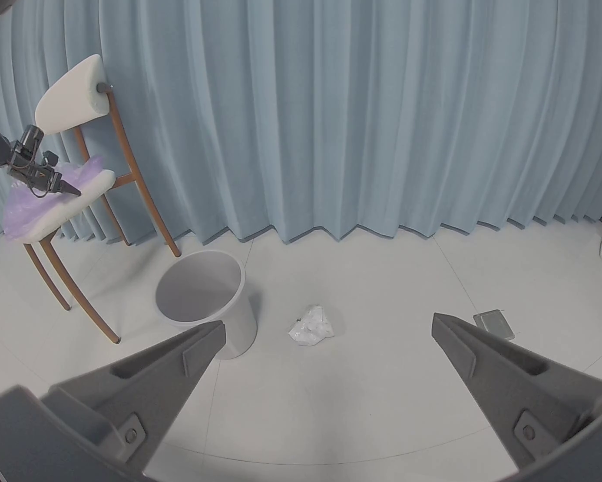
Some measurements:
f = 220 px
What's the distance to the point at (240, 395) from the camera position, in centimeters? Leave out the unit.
47.2

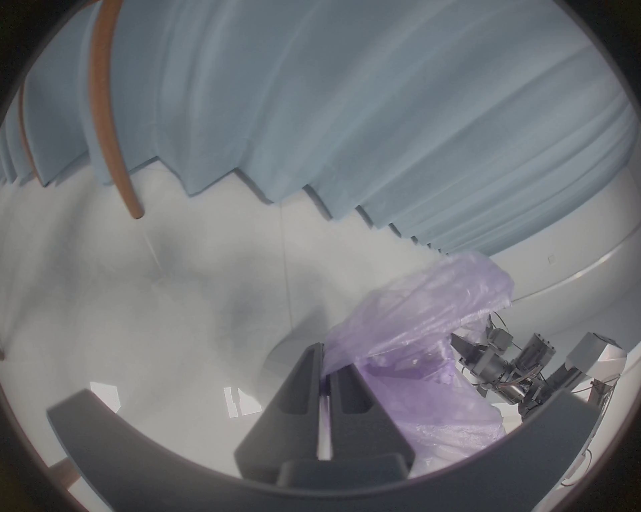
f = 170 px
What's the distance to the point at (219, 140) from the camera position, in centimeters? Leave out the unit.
24.6

